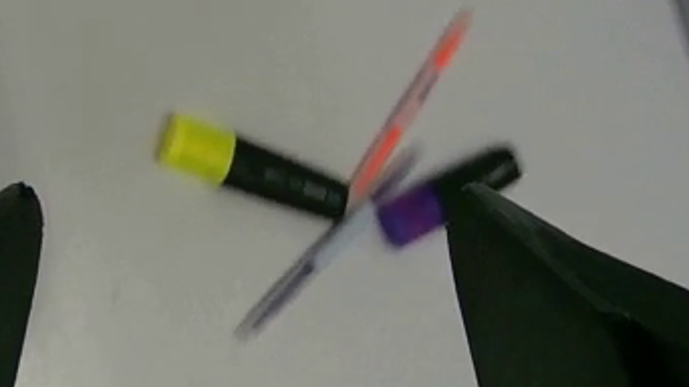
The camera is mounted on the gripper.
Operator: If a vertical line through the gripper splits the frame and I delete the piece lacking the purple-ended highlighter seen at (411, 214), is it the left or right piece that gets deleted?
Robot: Left
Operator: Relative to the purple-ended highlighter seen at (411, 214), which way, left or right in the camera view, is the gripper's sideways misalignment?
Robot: Left
